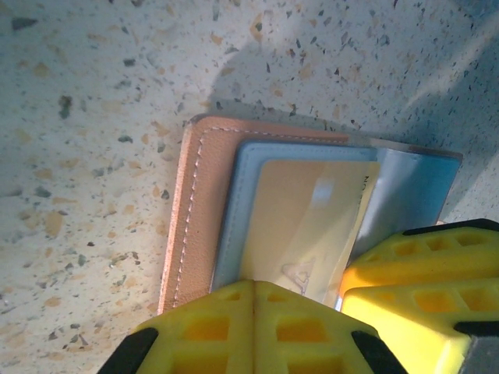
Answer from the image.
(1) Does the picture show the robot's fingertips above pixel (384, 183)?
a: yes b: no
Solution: b: no
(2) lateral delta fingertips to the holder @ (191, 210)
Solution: Left 1.6 cm.
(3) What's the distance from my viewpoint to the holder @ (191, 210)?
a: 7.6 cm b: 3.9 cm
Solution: a: 7.6 cm
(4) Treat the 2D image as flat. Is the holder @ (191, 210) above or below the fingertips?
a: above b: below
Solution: a: above
